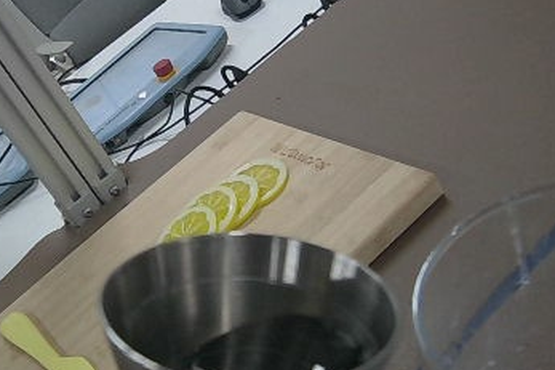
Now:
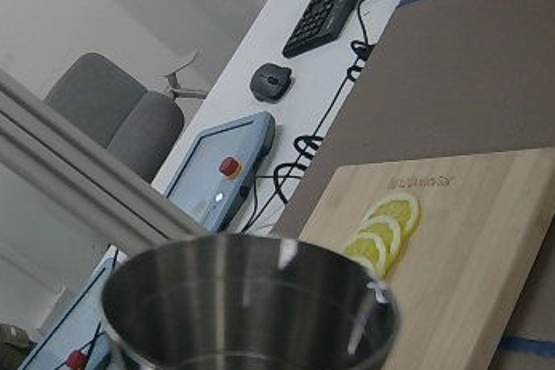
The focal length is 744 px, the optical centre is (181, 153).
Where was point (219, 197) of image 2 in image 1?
[143, 95]
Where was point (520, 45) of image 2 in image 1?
[456, 56]
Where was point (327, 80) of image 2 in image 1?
[288, 17]
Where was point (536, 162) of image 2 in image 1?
[404, 180]
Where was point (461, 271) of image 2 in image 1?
hidden
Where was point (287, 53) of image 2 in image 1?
out of view
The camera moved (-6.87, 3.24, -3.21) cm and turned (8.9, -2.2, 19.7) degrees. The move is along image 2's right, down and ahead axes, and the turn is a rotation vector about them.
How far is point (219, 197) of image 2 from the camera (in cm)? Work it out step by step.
In image 1: (143, 95)
Lens distortion: small
With the camera's turn undone = (143, 95) rotated by (-8.9, 2.2, -19.7) degrees = (173, 220)
Parallax in x = 173 - 219 = -46 px
Pixels from centre = 173 - 181 = -8 px
Depth = (focal length * move right - pixels from centre * move ahead) / parallax = (744 * (-6.87) - (-8) * (-3.21)) / (-46) = (-5111.28 - 25.68) / (-46) = -5136.96 / (-46) = 111.7 cm
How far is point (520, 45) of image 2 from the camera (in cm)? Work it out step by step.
In image 1: (456, 56)
Lens distortion: small
With the camera's turn undone = (456, 56) rotated by (-8.9, 2.2, -19.7) degrees = (454, 78)
Parallax in x = 454 - 520 = -66 px
Pixels from centre = 454 - 181 = 273 px
Depth = (focal length * move right - pixels from centre * move ahead) / parallax = (744 * (-6.87) - 273 * (-3.21)) / (-66) = (-5111.28 - (-876.33)) / (-66) = -4234.95 / (-66) = 64.2 cm
